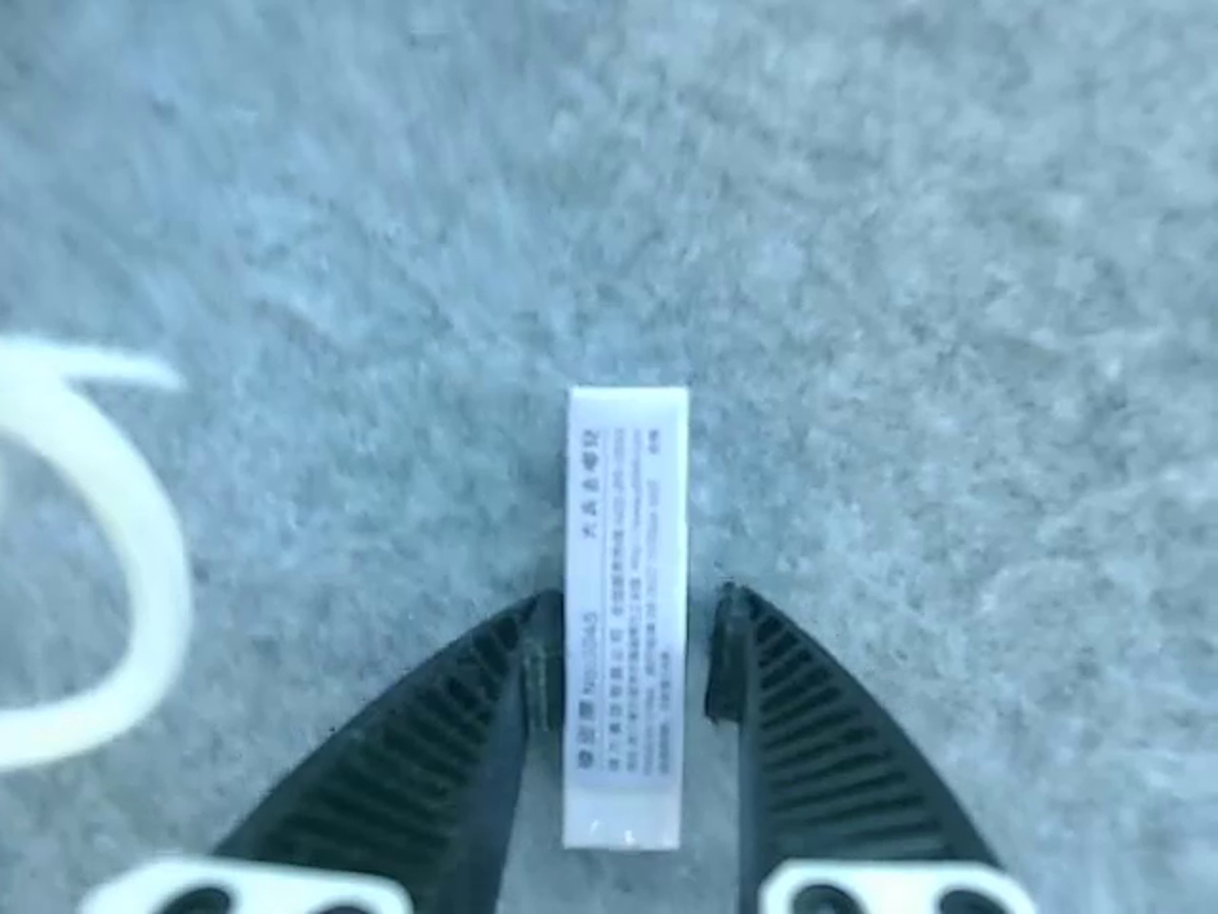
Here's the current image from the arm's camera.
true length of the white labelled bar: 65 mm.
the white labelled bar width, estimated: 16 mm.
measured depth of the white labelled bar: 112 mm.
